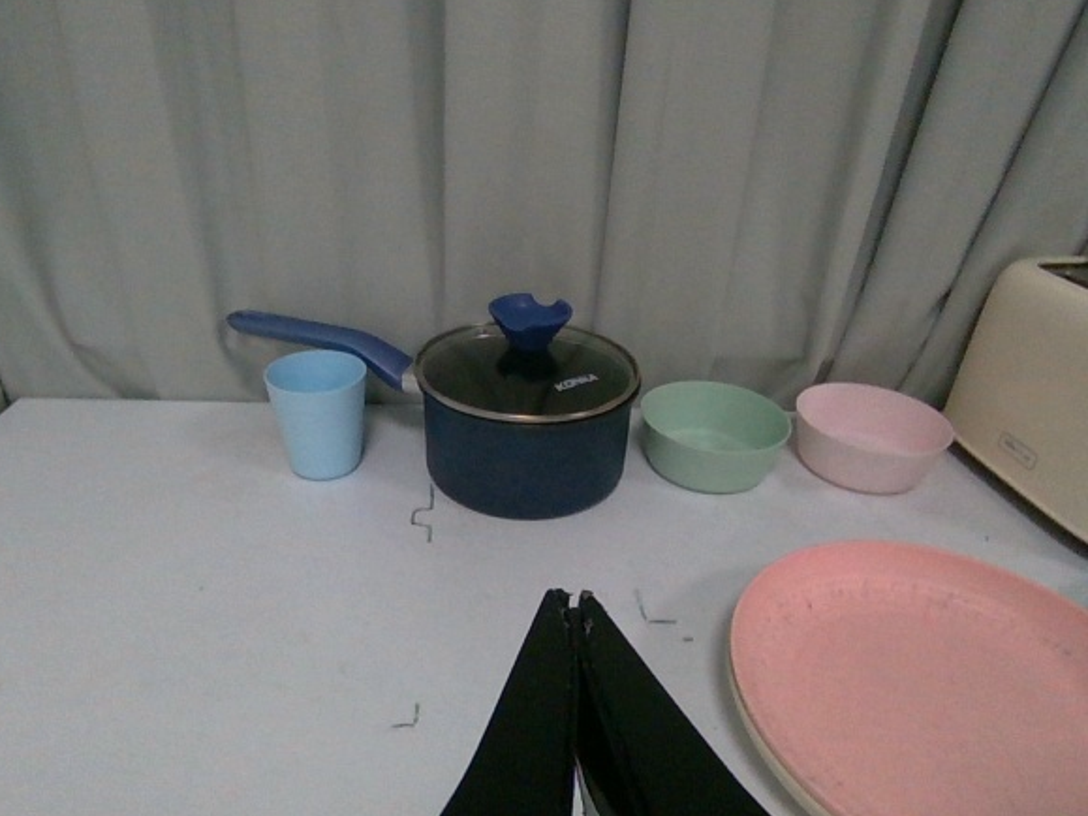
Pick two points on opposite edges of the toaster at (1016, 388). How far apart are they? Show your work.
True size ~ 18.1 cm
Endpoints: (1016, 262), (1016, 491)
Apparent size = 491 - 262 = 229 px
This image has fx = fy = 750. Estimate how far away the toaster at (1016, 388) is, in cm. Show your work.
Depth = focal length * true size / apparent size = 750 * 18.1 / 229 = 59.3 cm
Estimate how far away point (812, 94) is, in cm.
54.0
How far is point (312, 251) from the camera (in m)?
0.59
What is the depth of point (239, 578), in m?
0.50
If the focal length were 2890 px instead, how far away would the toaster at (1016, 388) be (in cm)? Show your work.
Depth = focal length * true size / apparent size = 2890 * 18.1 / 229 = 228.4 cm
